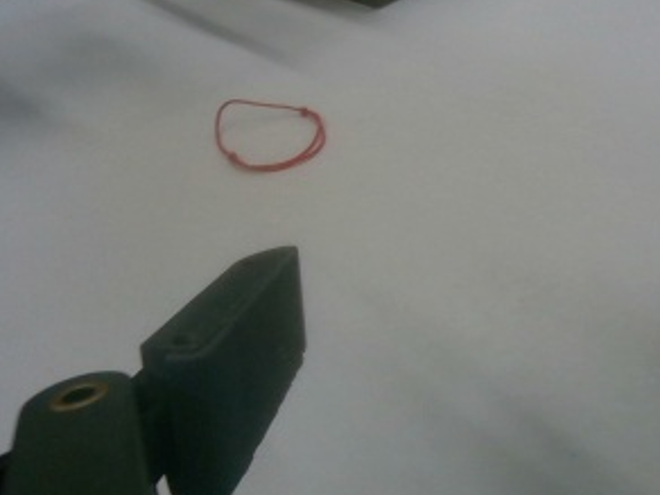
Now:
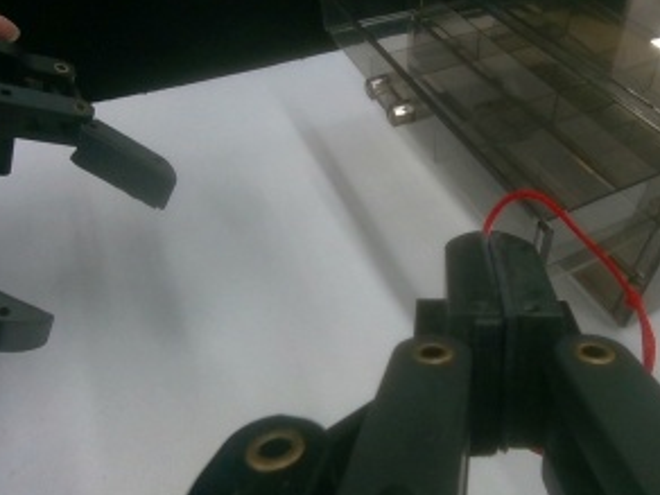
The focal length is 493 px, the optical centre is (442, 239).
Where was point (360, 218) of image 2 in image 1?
[181, 14]
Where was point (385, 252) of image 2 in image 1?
[203, 22]
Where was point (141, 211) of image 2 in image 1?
out of view
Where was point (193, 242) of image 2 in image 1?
[47, 52]
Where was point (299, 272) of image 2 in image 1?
[138, 44]
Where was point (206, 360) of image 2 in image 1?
[75, 91]
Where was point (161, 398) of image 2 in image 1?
[44, 112]
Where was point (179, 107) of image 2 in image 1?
[10, 0]
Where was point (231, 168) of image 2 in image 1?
[68, 17]
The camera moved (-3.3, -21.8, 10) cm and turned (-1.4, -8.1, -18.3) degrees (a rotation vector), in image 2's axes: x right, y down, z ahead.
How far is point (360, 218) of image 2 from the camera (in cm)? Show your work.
Match in image 1: (181, 14)
Lens distortion: small
With the camera's turn undone = (181, 14) rotated by (1.4, 8.1, 18.3) degrees = (341, -46)
Shift in y = -46 − 218 = -264 px
Pixels from centre = -46 − 239 = -285 px
Depth = (focal length × move down − pixels from centre × move ahead) ÷ shift = (493 × (-21.8) − (-285) × 10) ÷ (-264) = (-10747.4 − (-2850)) ÷ (-264) = -7897.4 ÷ (-264) = 29.9 cm
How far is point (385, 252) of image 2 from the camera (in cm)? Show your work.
Match in image 1: (203, 22)
Lens distortion: small
With the camera's turn undone = (203, 22) rotated by (1.4, 8.1, 18.3) degrees = (358, -33)
Shift in y = -33 − 252 = -285 px
Pixels from centre = -33 − 239 = -272 px
Depth = (focal length × move down − pixels from centre × move ahead) ÷ shift = (493 × (-21.8) − (-272) × 10) ÷ (-285) = (-10747.4 − (-2720)) ÷ (-285) = -8027.4 ÷ (-285) = 28.2 cm
